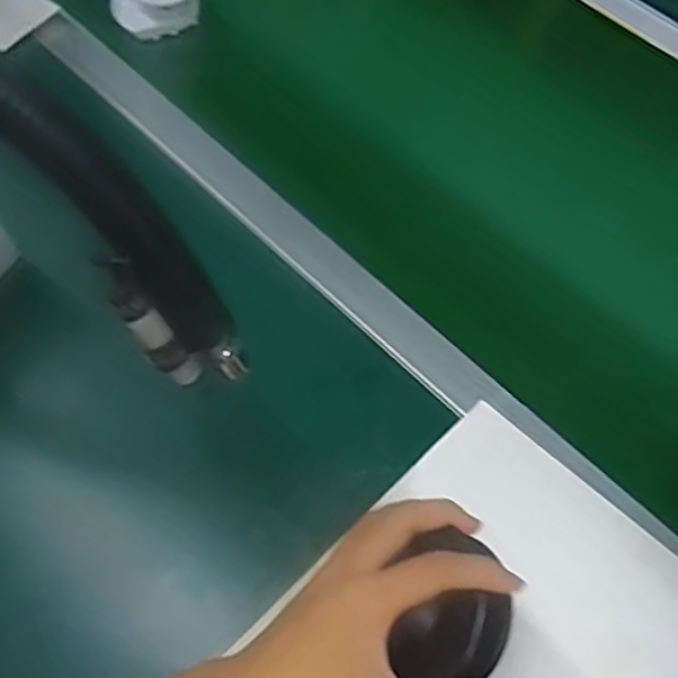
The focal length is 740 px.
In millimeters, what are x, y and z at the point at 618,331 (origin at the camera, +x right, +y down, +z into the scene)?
(362, -8, 947)

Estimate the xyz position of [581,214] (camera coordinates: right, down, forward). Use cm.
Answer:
(30.6, -15.4, 94.1)

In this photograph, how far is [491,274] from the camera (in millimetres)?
959

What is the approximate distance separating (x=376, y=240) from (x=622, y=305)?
0.326m

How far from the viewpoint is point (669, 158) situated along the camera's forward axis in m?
0.912

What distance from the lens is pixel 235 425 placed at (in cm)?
52.9

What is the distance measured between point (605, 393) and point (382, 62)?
499 mm

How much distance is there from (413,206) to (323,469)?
0.504 meters

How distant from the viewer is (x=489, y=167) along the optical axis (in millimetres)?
933

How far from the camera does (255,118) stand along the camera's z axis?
917 millimetres

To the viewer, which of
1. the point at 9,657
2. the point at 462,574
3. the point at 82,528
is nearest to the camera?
the point at 462,574

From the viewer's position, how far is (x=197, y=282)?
0.381 m

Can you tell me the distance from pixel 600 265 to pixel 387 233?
0.904 ft

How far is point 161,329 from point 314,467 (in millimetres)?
174

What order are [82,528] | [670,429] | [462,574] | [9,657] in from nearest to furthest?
1. [462,574]
2. [9,657]
3. [82,528]
4. [670,429]

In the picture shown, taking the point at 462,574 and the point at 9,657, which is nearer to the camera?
the point at 462,574

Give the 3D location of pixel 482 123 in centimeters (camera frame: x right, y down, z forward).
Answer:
(17.6, -25.8, 92.9)

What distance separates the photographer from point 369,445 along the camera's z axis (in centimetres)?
52.0

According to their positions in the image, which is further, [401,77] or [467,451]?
[401,77]

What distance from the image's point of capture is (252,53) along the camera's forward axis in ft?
3.036

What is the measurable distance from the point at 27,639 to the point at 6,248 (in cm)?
29.2

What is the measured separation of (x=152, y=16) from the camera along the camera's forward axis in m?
0.746

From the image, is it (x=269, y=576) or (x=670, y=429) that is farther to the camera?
(x=670, y=429)
